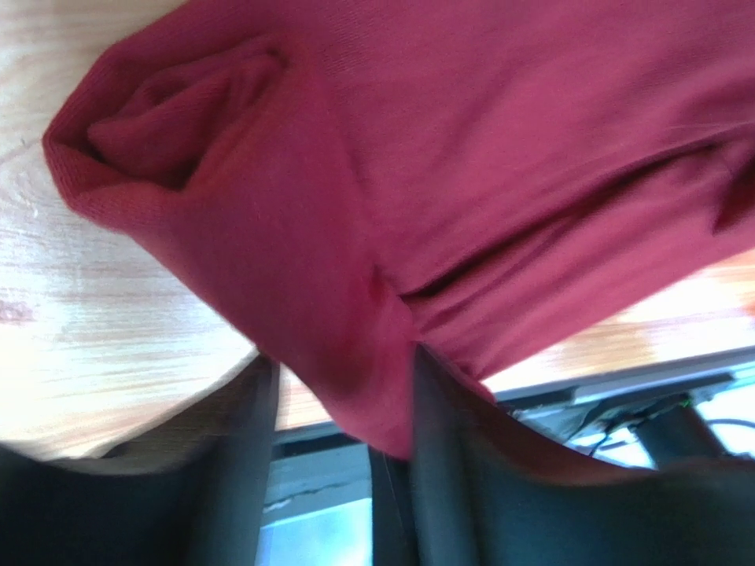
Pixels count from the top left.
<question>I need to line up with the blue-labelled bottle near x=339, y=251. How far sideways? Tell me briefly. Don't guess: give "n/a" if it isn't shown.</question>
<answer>n/a</answer>
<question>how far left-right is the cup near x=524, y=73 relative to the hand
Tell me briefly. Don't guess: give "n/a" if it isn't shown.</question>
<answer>n/a</answer>
